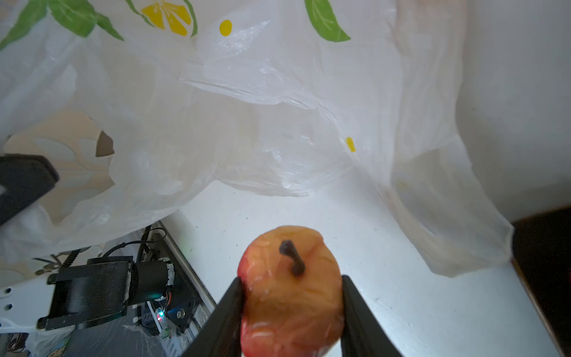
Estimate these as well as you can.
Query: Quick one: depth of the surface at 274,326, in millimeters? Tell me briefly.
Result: From the viewpoint of this photo, the surface at 274,326 is 71 mm away.
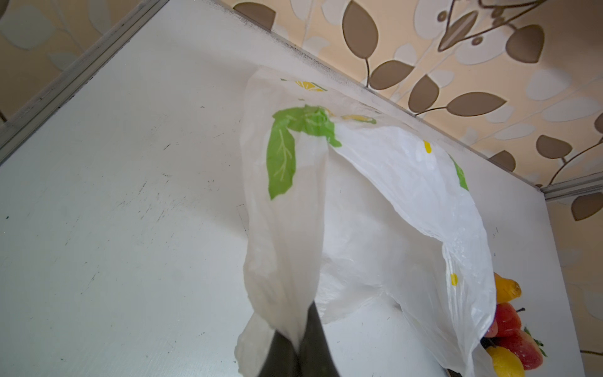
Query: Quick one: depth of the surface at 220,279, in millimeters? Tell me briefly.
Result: From the viewpoint of this photo, the surface at 220,279 is 297 mm away.
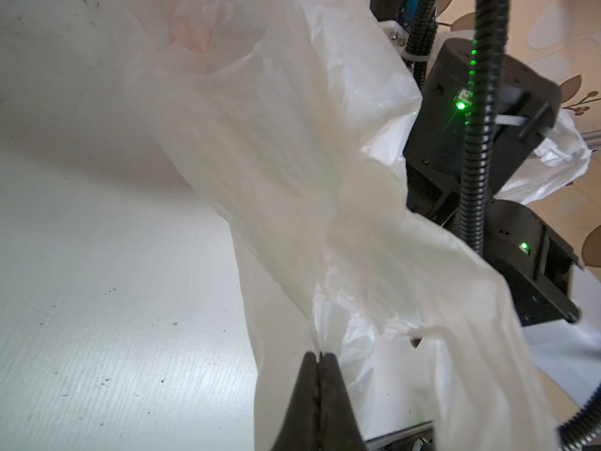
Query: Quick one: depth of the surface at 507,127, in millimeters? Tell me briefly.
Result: From the viewpoint of this photo, the surface at 507,127 is 112 mm away.
